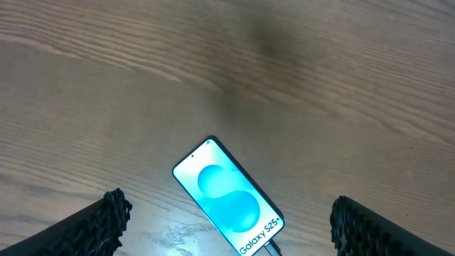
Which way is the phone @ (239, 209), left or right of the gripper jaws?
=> right
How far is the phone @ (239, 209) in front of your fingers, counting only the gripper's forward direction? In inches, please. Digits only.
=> 6.2
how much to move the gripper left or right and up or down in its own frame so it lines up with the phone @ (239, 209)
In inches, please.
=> 0.5 to the right; 6.3 down
